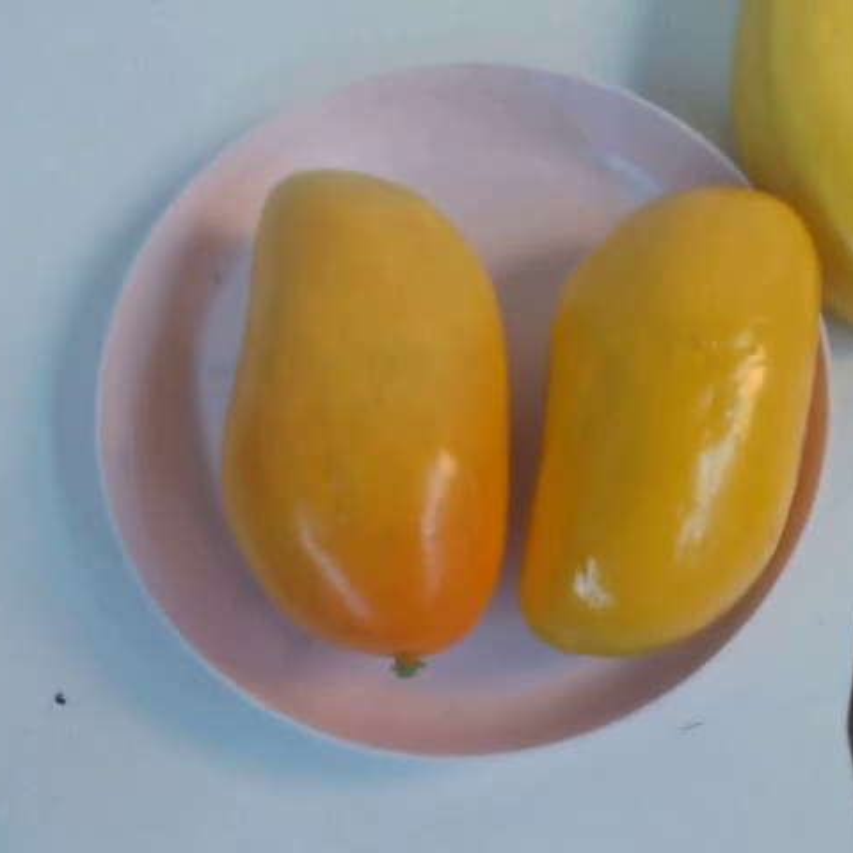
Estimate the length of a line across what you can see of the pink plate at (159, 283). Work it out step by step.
True span ≈ 18.6 cm
Edge pixels: (312, 102), (600, 725)
Span in the image = √((600 - 312)² + (725 - 102)²) = 686 px
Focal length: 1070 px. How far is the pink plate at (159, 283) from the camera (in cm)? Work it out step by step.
Depth = focal length × true span / span in the image = 1070 × 18.6 / 686 = 29.0 cm
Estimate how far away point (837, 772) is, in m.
0.271
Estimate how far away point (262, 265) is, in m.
0.256
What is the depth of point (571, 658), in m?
0.276
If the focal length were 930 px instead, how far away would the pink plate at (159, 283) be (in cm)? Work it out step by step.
Depth = focal length × true span / span in the image = 930 × 18.6 / 686 = 25.2 cm
